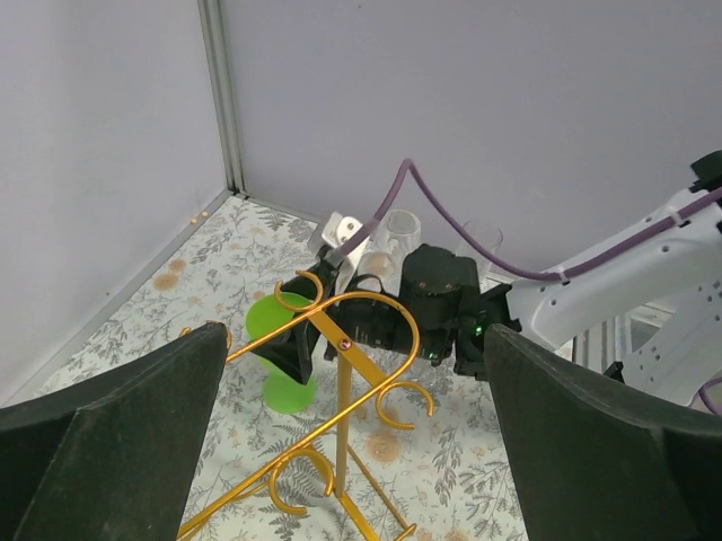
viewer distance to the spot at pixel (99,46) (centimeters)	55.8
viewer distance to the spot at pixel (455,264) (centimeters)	38.5
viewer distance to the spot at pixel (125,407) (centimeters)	8.6
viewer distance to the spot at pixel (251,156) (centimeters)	90.7
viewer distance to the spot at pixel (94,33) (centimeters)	54.6
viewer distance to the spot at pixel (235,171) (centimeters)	92.8
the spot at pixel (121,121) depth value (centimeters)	62.9
